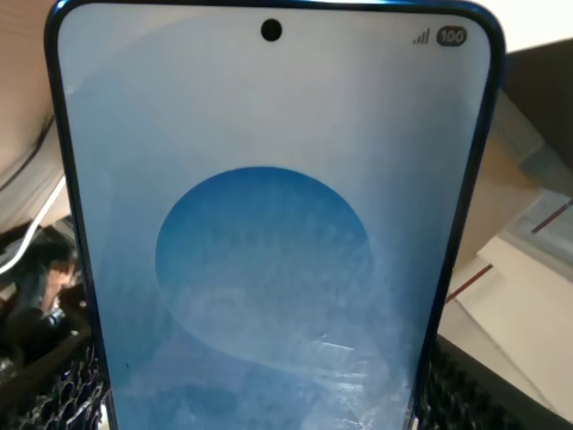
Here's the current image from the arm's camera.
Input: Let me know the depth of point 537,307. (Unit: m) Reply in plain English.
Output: Looking through the camera, point 537,307 is about 2.558 meters away.
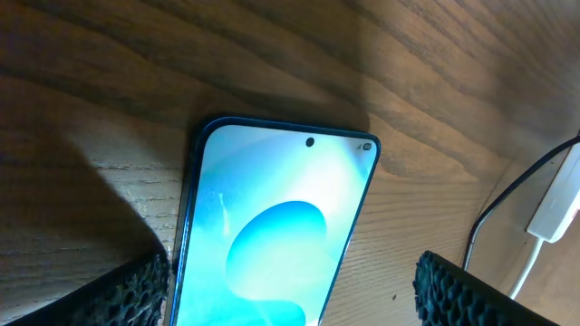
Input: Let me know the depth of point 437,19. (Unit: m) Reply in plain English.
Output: Looking through the camera, point 437,19 is about 0.124 meters away.
